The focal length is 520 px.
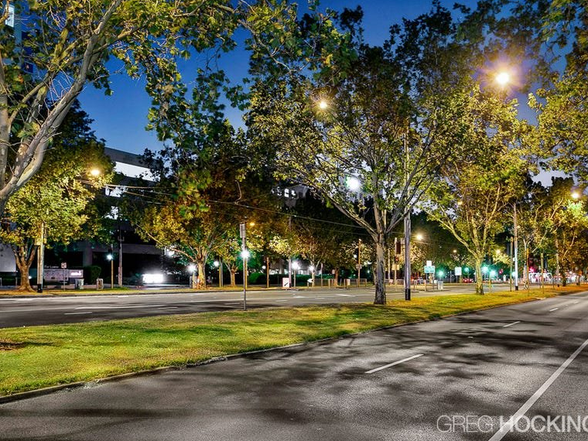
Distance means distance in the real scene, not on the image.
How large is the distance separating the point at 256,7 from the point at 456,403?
909 cm

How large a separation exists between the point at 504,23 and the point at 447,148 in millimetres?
14020

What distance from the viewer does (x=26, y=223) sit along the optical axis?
3906 centimetres

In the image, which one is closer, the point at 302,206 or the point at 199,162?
the point at 199,162

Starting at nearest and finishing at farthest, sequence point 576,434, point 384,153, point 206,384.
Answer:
1. point 576,434
2. point 206,384
3. point 384,153

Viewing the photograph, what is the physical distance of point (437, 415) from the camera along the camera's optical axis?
7.00 metres

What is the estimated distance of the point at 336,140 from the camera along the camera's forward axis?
83.1 feet

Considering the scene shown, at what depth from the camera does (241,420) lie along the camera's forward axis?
677 centimetres

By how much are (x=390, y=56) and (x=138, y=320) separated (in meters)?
16.3

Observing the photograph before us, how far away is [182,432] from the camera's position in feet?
20.5

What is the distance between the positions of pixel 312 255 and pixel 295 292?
20.6 meters

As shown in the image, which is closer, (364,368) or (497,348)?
(364,368)

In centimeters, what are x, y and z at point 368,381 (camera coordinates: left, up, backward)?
(-134, -287, -928)

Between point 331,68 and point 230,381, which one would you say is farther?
point 331,68

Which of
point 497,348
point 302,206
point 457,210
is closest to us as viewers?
point 497,348

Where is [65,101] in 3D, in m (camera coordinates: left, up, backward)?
(5.20, 2.70, -11.84)

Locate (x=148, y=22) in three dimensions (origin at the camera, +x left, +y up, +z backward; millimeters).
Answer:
(3097, 4215, -11045)

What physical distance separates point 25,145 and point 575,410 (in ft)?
39.0

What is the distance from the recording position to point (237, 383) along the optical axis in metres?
9.09

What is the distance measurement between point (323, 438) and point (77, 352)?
24.1 feet

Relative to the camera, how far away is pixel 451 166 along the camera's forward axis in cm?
3832

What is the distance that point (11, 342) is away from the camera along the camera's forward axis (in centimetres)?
1198

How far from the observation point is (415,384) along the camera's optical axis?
8.94 metres
